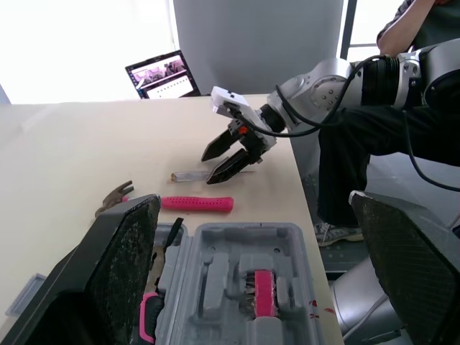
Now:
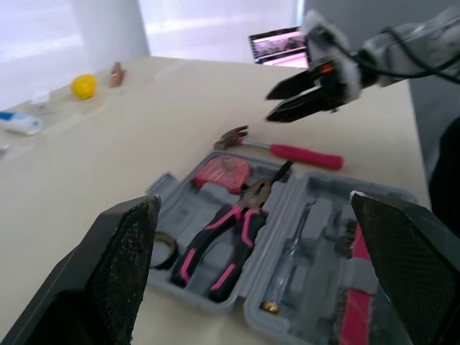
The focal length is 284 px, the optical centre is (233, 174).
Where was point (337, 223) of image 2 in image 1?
[237, 277]
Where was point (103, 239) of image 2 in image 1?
on the gripper
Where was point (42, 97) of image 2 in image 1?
out of view
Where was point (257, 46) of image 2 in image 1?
[136, 76]
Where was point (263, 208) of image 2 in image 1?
[159, 286]
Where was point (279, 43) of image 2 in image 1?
[159, 70]
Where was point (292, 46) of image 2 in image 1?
[172, 71]
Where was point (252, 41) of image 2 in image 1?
[130, 71]
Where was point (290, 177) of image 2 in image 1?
[183, 236]
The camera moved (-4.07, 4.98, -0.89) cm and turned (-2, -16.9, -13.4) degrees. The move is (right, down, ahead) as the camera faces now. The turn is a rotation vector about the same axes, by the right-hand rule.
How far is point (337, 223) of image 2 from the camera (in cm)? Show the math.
Same point in image 1: (237, 277)
Lens distortion: small
Corrected for the turn = (237, 277) rotated by (2, 16.9, 13.4) degrees = (298, 277)
Shift in y = 277 - 223 = 54 px
Pixels from centre = 277 - 174 = 103 px
Depth = (focal length * move down - pixels from centre * move ahead) / shift = (284 * 4.98 - 103 * (-0.89)) / 54 = (1414.32 - (-91.67)) / 54 = 1505.99 / 54 = 27.9 cm
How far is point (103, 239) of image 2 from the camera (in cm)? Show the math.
Same point in image 1: it moves with the camera, so can't triangulate
Estimated depth ~ 6.5 cm
